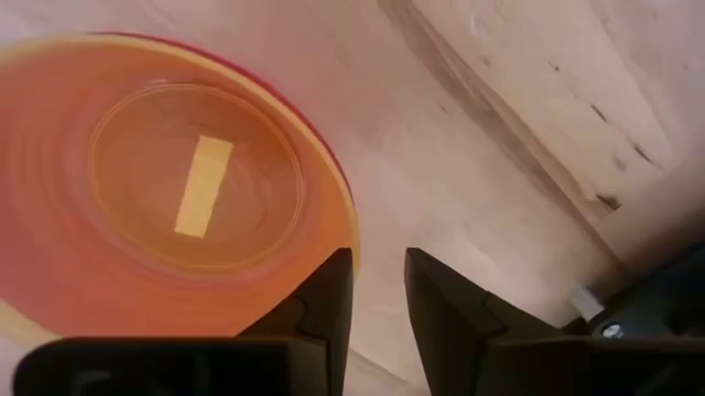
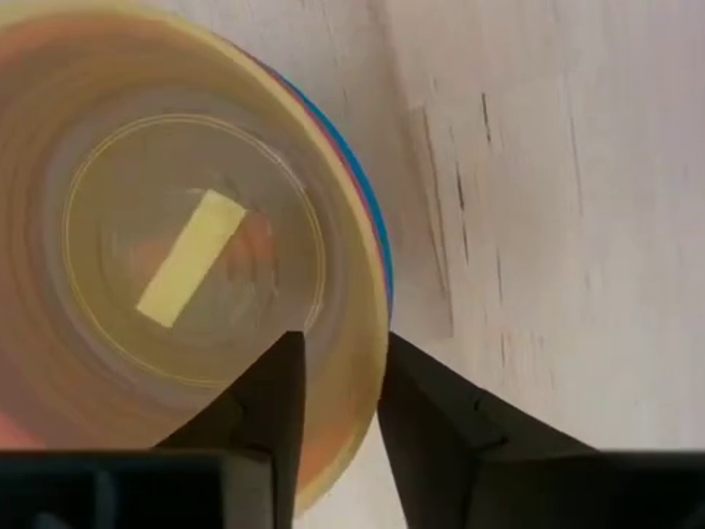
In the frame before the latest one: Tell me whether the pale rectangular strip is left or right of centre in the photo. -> Left.
